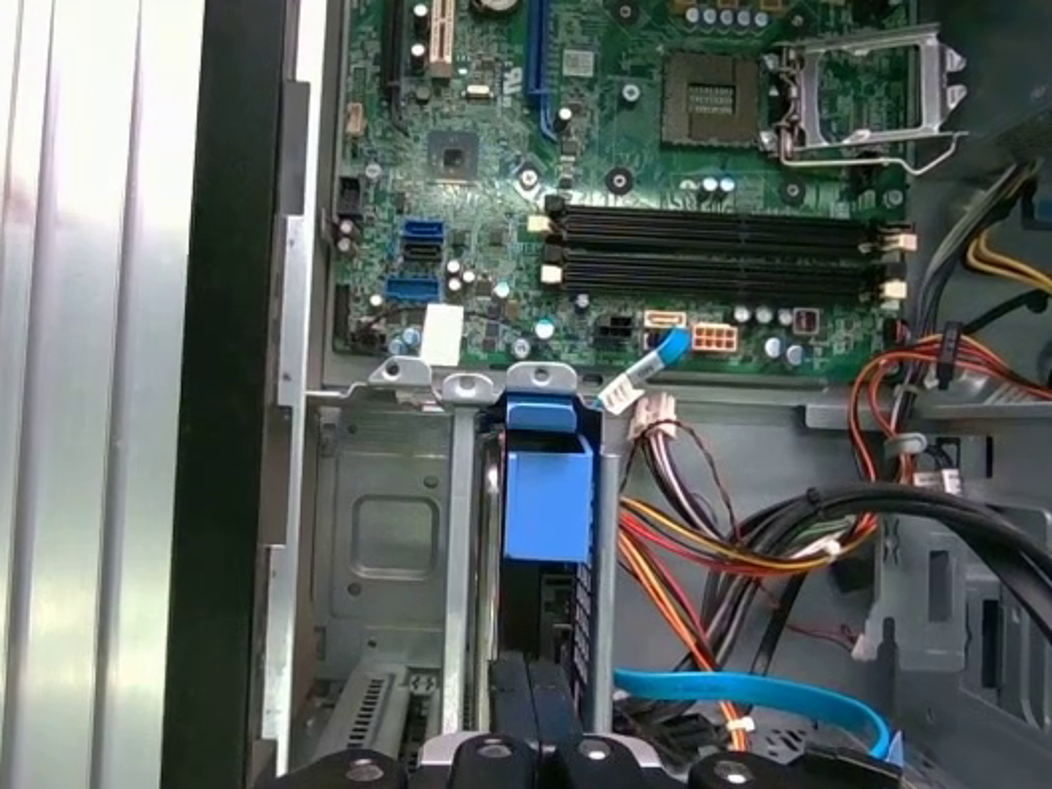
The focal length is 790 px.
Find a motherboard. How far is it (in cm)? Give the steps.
Location: (597, 157)
Edge pixels: (341, 122), (903, 144)
Span in pixels = √((903 − 341)² + (144 − 122)²) = 562 px
Physical span ≈ 24.3 cm
Distance = focal length × physical span ÷ span in pixels = 790 × 24.3 ÷ 562 = 34.2 cm
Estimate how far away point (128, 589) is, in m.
0.354
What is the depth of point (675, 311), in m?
0.339
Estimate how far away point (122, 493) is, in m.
0.355
